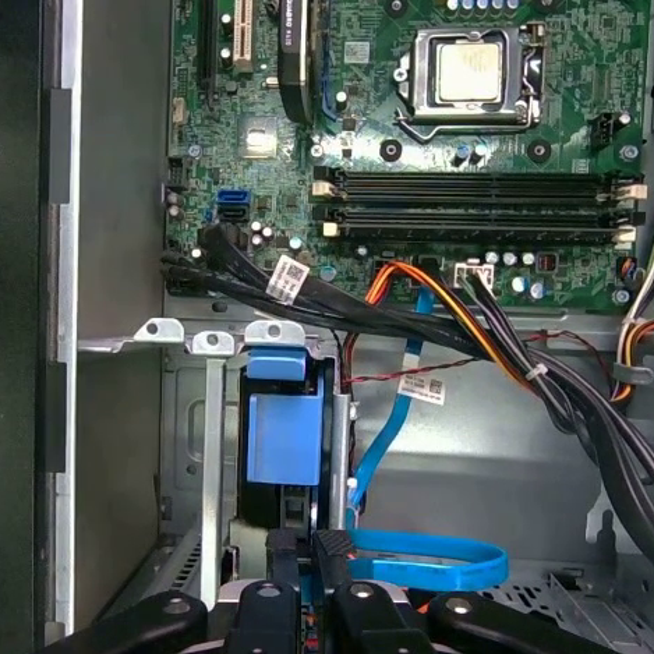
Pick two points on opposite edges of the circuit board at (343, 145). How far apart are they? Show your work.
Physical size ~ 24.5 cm
Endpoints: (169, 139), (638, 156)
Apparent size = sqrt((638 - 169)**2 + (156 - 139)**2) = 469 px
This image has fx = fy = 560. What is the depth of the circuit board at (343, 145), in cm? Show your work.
Distance = focal length * physical size / apparent size = 560 * 24.5 / 469 = 29.3 cm
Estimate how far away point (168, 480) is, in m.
0.325
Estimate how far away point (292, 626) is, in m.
0.100
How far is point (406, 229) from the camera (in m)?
0.276
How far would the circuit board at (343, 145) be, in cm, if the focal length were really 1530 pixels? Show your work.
Distance = focal length * physical size / apparent size = 1530 * 24.5 / 469 = 79.9 cm
